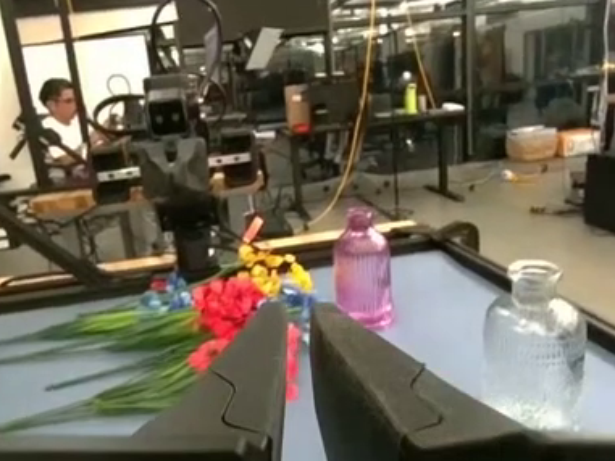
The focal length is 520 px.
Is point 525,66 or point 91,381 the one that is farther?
point 525,66

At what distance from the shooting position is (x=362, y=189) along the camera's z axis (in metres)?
5.370

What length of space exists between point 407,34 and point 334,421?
218.95 inches

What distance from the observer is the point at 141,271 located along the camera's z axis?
0.787 metres

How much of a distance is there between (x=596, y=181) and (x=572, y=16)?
232.4 cm

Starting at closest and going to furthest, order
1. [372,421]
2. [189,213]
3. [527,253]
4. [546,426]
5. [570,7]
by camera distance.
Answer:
[372,421] < [546,426] < [189,213] < [527,253] < [570,7]

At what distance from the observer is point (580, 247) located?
11.554 ft

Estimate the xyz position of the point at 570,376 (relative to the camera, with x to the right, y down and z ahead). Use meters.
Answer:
(0.170, 0.095, 0.355)

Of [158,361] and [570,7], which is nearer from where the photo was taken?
[158,361]

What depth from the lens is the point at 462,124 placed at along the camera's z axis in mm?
5555

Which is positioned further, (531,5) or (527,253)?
(531,5)

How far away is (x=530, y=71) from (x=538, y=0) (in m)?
0.651

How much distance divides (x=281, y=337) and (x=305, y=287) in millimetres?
552

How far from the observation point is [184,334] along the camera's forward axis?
545 mm

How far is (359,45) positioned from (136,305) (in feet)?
16.183

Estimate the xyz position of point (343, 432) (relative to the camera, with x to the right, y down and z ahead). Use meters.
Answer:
(0.005, 0.032, 0.082)

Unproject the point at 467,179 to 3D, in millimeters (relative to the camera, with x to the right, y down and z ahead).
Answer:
(1598, -511, 5497)

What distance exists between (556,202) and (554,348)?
4585mm

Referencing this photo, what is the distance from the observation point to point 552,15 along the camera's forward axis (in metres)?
5.279

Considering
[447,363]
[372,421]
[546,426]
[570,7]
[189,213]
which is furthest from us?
[570,7]

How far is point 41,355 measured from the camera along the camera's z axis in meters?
0.568

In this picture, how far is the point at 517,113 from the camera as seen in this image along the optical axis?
5513 mm

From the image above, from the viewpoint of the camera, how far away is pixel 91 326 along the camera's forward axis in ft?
1.989
